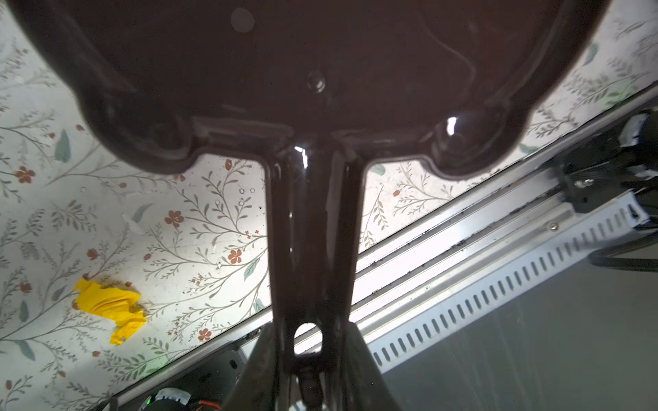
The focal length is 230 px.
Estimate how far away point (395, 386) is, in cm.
27.7
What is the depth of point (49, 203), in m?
0.25
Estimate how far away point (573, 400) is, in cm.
28.6
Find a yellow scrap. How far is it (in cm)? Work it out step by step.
Location: (110, 309)
Endpoints: (88, 280), (137, 331)
Size in pixels = sqrt((137 - 88)^2 + (331 - 280)^2) = 71 px
True size: about 7.4 cm
Distance = focal length * true size / size in pixels = 230 * 7.4 / 71 = 24.0 cm
